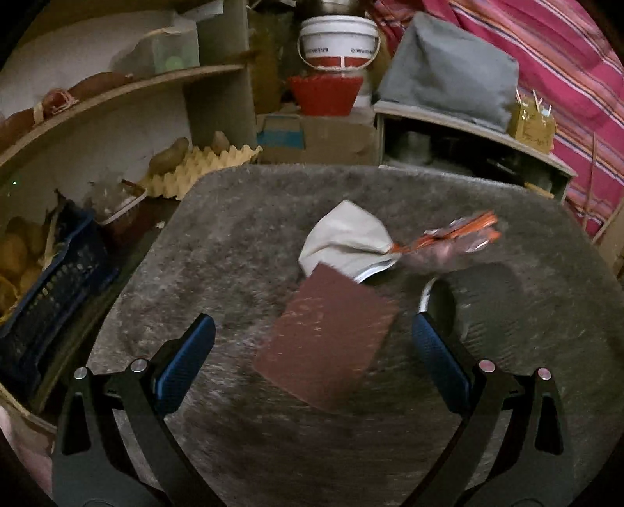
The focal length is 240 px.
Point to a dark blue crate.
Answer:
(47, 293)

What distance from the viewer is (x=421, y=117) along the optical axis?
56.4 cm

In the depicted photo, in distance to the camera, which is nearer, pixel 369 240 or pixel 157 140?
pixel 369 240

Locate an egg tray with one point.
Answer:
(203, 168)

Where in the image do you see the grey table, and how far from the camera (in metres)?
[234,242], 0.236 metres

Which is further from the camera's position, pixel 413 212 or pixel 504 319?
pixel 413 212

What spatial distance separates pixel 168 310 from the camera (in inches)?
6.86

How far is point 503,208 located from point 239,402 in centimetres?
40.3

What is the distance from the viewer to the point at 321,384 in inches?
4.90

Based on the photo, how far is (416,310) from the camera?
0.565 ft

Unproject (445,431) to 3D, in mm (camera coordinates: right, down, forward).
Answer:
(84, 114, 100)

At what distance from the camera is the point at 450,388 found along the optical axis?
66mm

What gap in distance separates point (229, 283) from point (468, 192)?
338mm

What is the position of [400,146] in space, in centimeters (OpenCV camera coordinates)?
(30.4, -35.4, 73.7)

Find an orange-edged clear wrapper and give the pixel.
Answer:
[456, 238]

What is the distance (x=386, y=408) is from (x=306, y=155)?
0.636 metres

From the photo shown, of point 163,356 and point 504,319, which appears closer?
point 163,356

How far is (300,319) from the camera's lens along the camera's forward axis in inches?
5.50

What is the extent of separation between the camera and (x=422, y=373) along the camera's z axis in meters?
0.135

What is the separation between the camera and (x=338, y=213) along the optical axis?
23.4 cm

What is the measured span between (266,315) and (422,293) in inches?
5.03

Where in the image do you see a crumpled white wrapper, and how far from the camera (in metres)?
(347, 238), 0.205 metres
